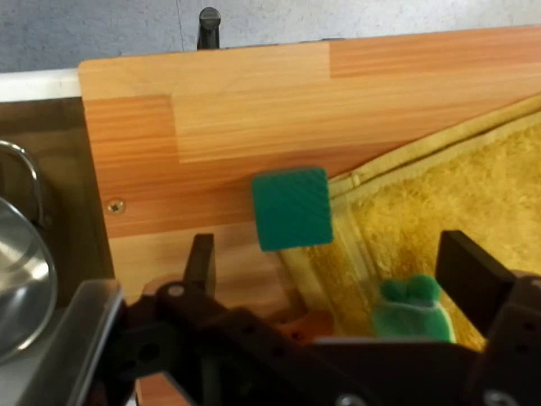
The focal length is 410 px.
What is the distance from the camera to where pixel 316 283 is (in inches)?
8.01

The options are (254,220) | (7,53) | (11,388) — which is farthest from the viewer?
(7,53)

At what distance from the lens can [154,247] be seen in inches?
7.49

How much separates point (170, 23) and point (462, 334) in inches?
25.89

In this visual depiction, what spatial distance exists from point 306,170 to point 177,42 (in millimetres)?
617

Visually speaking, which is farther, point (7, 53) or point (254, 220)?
point (7, 53)

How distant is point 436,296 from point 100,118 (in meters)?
0.165

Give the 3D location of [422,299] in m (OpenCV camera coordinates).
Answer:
(0.067, 0.043, 0.184)

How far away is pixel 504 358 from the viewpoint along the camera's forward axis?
8.6cm

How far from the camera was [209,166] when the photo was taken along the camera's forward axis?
184mm

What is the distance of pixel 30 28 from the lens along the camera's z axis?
654mm

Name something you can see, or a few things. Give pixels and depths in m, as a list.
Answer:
- toy [410, 318]: 0.179 m

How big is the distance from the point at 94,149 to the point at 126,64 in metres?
0.038

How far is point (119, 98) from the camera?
6.73 inches

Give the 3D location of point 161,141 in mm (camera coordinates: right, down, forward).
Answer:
(-47, -27, 178)

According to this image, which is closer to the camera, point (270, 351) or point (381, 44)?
point (270, 351)

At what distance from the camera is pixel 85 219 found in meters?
0.267

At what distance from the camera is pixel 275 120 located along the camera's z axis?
183 millimetres
